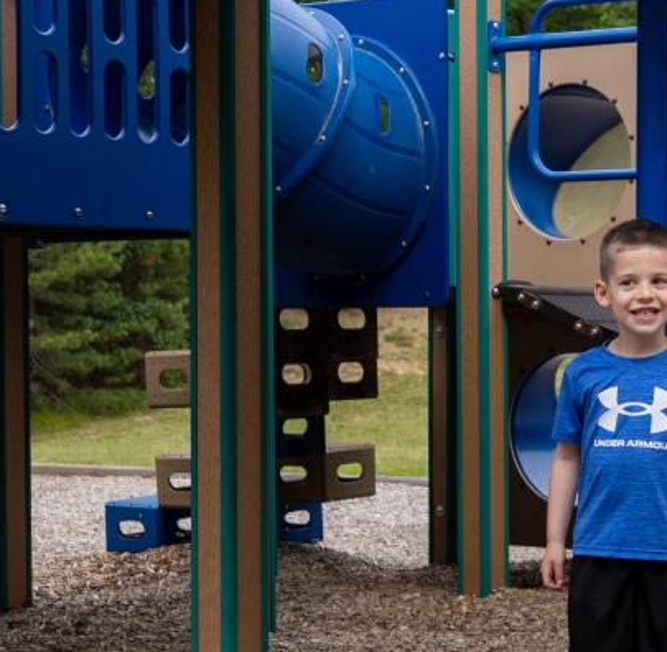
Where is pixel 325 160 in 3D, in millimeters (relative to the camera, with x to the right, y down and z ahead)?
(-38, -759, 8880)

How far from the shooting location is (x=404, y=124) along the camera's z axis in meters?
9.50

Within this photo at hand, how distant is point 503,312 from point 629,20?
850 inches

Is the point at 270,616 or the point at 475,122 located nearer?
the point at 270,616

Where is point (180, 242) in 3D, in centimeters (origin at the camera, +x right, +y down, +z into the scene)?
(-241, -131, 3061)

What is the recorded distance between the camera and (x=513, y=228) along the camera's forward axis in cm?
1062

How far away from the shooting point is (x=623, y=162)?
1218 cm

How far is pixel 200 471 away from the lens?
19.3 ft

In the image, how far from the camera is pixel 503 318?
30.8ft

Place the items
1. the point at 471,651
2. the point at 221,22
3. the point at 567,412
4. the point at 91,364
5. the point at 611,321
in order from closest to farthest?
1. the point at 567,412
2. the point at 221,22
3. the point at 471,651
4. the point at 611,321
5. the point at 91,364

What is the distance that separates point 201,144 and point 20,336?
3.20 metres

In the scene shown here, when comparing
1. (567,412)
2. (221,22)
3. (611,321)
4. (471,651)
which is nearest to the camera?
(567,412)

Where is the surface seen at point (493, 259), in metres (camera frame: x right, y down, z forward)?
(0.77, -0.32, 9.34)

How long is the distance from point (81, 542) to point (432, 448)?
250 centimetres

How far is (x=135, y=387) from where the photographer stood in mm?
29202

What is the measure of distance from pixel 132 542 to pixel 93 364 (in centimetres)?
1699

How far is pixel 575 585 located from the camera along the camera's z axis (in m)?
4.67

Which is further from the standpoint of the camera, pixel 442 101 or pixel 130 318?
pixel 130 318

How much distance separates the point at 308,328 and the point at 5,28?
2981mm

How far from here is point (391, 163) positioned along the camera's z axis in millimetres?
9261

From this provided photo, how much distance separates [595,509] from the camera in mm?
4579

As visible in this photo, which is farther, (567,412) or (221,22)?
(221,22)

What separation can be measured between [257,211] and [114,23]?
248 centimetres
